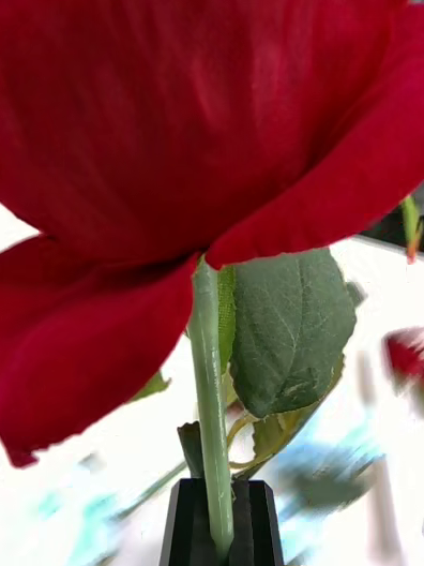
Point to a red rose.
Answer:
(185, 101)

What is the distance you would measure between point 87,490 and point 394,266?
72.3cm

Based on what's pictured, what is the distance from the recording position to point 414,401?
716 mm

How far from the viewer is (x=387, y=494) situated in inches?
23.18

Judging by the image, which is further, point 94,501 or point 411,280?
point 411,280

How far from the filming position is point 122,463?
0.398m

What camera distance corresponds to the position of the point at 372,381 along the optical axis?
0.633 metres

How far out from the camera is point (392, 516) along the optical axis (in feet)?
1.876

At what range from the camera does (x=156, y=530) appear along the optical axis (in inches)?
15.64

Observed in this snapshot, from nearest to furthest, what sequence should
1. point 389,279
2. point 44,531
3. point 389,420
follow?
point 44,531
point 389,420
point 389,279

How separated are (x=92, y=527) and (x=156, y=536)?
6.5cm

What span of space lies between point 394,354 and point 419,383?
13.4cm

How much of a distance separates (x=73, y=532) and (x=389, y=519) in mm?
447

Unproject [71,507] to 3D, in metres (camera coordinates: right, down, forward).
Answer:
(-0.120, 0.192, 0.360)

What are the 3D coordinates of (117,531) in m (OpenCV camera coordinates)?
(-0.085, 0.223, 0.376)

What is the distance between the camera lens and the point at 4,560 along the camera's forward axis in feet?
1.056

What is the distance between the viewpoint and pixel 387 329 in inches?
25.49

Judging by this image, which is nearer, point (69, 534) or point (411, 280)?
point (69, 534)
